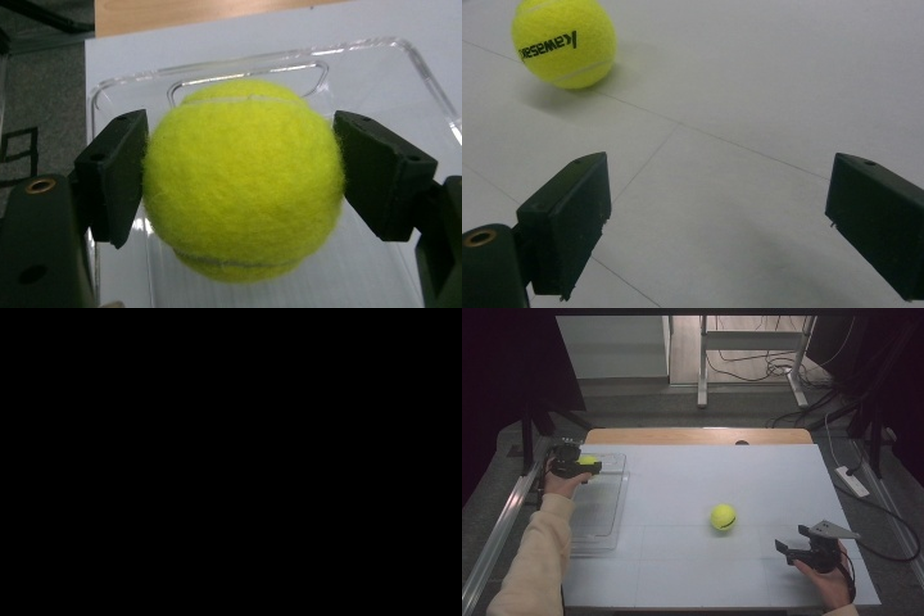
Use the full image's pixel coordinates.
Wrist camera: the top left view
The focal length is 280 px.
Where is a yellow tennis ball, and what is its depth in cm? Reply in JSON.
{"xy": [241, 184], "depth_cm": 8.0}
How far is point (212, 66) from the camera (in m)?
0.139
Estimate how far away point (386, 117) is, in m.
0.207
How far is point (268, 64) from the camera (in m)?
0.138
